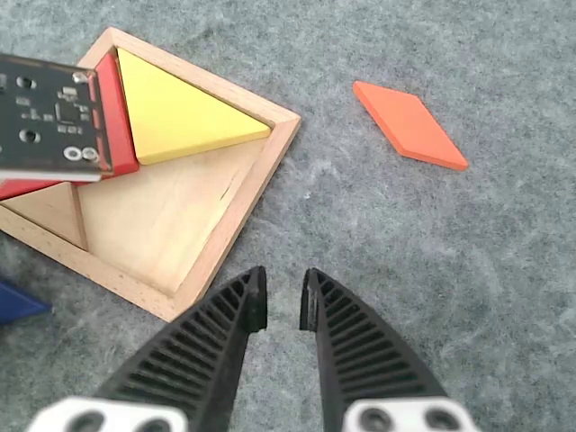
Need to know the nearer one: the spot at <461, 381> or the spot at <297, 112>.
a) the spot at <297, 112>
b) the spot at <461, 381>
b
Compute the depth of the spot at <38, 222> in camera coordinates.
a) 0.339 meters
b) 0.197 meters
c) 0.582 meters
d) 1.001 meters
b
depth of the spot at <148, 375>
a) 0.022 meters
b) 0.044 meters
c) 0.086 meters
c
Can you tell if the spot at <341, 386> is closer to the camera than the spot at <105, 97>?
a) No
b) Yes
b
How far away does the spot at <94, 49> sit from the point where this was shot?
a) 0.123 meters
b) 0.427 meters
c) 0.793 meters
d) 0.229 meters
d
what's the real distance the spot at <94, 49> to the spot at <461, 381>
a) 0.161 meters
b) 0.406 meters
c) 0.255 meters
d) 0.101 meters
c
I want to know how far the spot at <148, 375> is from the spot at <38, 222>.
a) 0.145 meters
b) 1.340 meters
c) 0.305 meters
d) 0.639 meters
a
